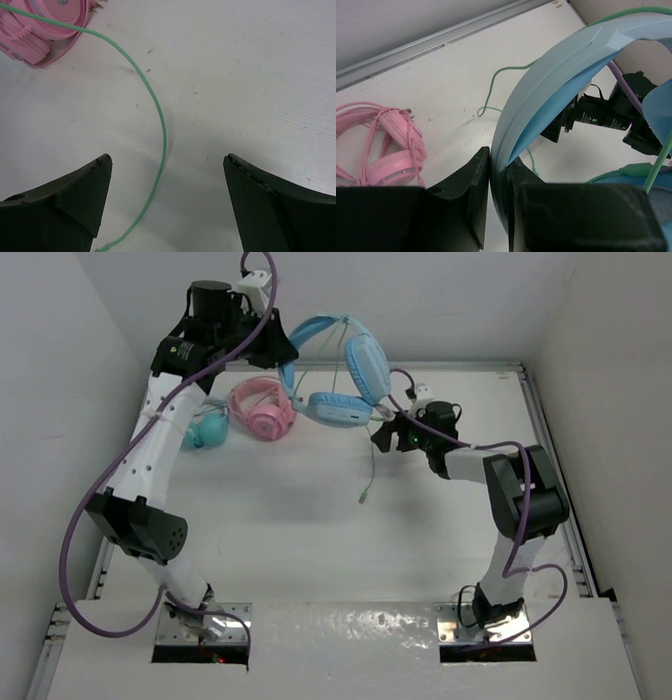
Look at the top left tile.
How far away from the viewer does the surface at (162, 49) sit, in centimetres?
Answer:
26.0
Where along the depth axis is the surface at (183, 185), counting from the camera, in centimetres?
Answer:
21.3
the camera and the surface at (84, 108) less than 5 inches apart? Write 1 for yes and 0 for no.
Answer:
0
